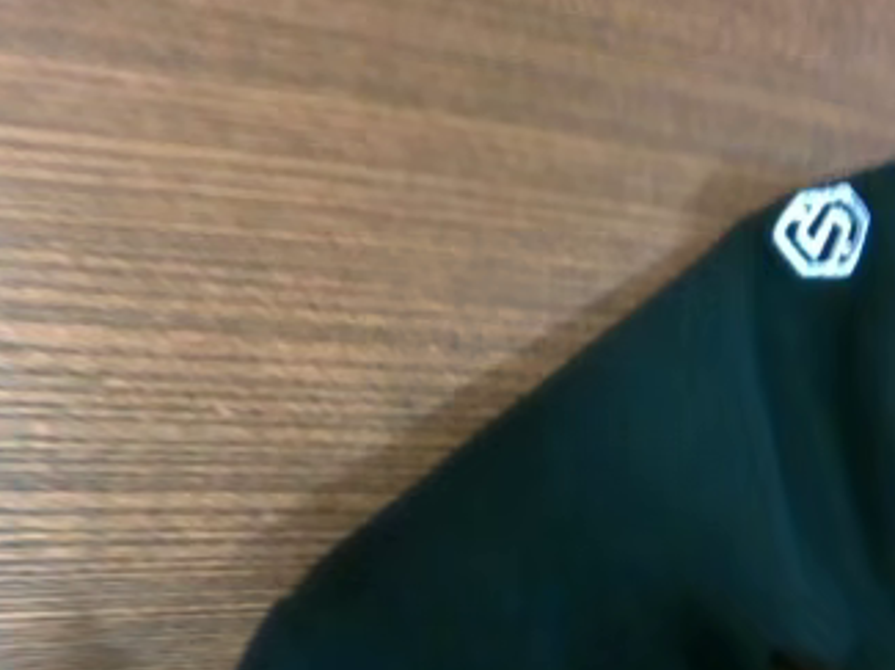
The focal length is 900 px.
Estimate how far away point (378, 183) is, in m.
0.170
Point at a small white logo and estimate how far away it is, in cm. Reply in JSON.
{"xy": [822, 224], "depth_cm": 18.6}
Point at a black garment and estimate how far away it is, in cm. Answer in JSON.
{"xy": [791, 481], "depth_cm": 17.8}
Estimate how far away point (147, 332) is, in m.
0.151
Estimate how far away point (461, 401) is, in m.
0.166
